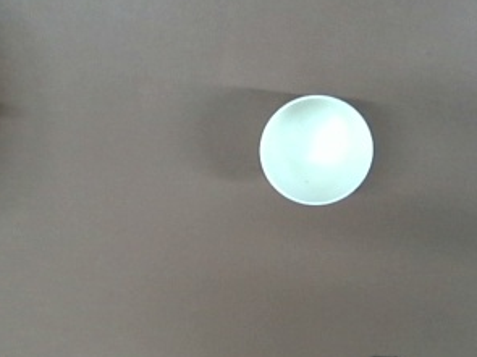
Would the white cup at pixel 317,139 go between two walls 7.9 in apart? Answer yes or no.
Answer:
Yes
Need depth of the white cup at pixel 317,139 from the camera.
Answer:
Around 47.2 cm.
